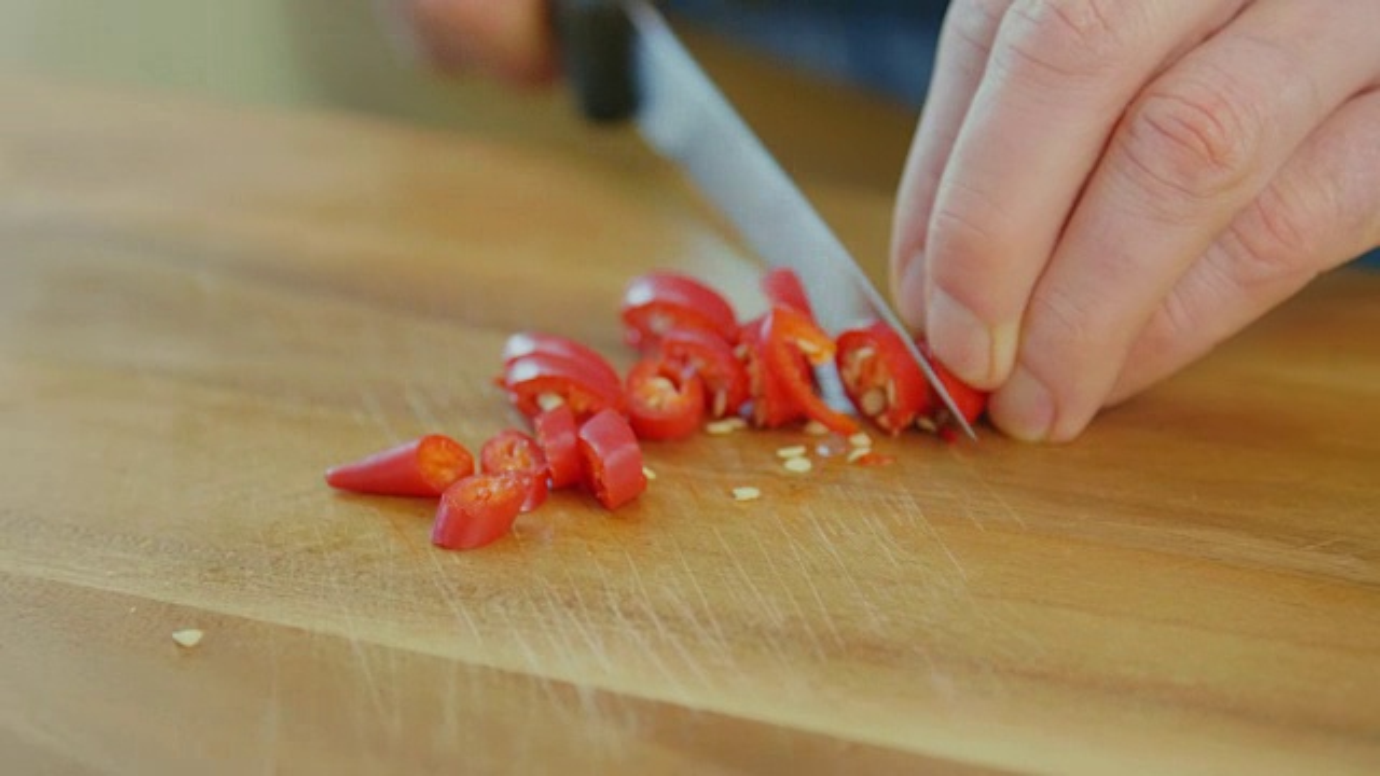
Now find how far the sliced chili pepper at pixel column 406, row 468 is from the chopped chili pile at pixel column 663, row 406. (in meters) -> 0.039 meters
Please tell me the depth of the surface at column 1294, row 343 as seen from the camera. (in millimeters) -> 386 millimeters
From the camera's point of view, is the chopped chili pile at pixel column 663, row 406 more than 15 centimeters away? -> yes
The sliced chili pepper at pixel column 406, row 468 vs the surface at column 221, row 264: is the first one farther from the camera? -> no
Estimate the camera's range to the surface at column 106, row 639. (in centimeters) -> 30.6 centimeters
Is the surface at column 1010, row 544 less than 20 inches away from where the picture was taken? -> yes
